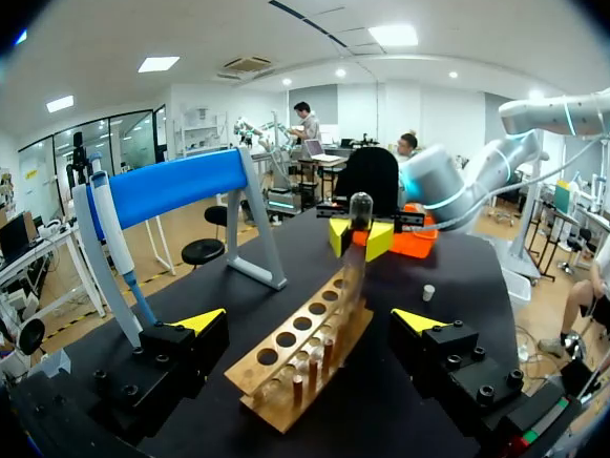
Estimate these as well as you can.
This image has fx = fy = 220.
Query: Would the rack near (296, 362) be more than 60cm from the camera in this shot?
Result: No.
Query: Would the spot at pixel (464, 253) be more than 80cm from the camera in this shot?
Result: No.
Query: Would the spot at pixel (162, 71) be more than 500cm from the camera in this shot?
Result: No.
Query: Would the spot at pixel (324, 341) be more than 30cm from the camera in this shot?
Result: No.
